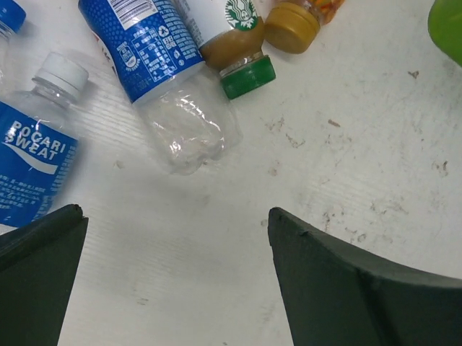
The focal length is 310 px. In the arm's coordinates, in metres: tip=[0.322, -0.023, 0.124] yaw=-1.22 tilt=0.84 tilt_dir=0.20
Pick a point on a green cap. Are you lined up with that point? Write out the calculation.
Green cap: pixel (255, 73)
Going straight down, the gripper lands at: (156, 189)
Gap right in the image: about 0.067 m
Gap up in the image: about 0.086 m
Image right, in the arm's axes = (cos(yaw), sin(yaw)) = (cos(-1.22), sin(-1.22)) = (0.344, -0.939)
Image up, in the arm's axes = (-sin(yaw), cos(yaw)) = (0.939, 0.344)
Move = gap right * image right + gap up * image up = 0.067 * (0.344, -0.939) + 0.086 * (0.939, 0.344) = (0.104, -0.033) m
New position = tip + move = (0.322, -0.023) + (0.104, -0.033) = (0.426, -0.056) m
Length of the move = sqrt(0.104^2 + (-0.033)^2) = 0.109 m
Lined up (within 0.02 m)? 0.109 >= 0.02, so no
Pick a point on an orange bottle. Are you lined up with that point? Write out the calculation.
Orange bottle: pixel (298, 17)
Going straight down, the gripper lands at: (156, 189)
Gap right in the image: about 0.099 m
Gap up in the image: about 0.129 m
Image right, in the arm's axes = (cos(yaw), sin(yaw)) = (cos(-1.22), sin(-1.22)) = (0.344, -0.939)
Image up, in the arm's axes = (-sin(yaw), cos(yaw)) = (0.939, 0.344)
Move = gap right * image right + gap up * image up = 0.099 * (0.344, -0.939) + 0.129 * (0.939, 0.344) = (0.155, -0.049) m
New position = tip + move = (0.322, -0.023) + (0.155, -0.049) = (0.477, -0.072) m
Length of the move = sqrt(0.155^2 + (-0.049)^2) = 0.163 m
Lined up (within 0.02 m)? 0.163 >= 0.02, so no
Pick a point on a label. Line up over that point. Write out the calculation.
Label: pixel (5, 179)
Going straight down, the gripper lands at: (156, 189)
Gap right in the image: about -0.097 m
Gap up in the image: about 0.012 m
Image right, in the arm's axes = (cos(yaw), sin(yaw)) = (cos(-1.22), sin(-1.22)) = (0.344, -0.939)
Image up, in the arm's axes = (-sin(yaw), cos(yaw)) = (0.939, 0.344)
Move = gap right * image right + gap up * image up = -0.097 * (0.344, -0.939) + 0.012 * (0.939, 0.344) = (-0.022, 0.095) m
New position = tip + move = (0.322, -0.023) + (-0.022, 0.095) = (0.300, 0.072) m
Length of the move = sqrt((-0.022)^2 + 0.095^2) = 0.098 m
Lined up to begin with (within 0.02 m)? 0.098 >= 0.02, so no
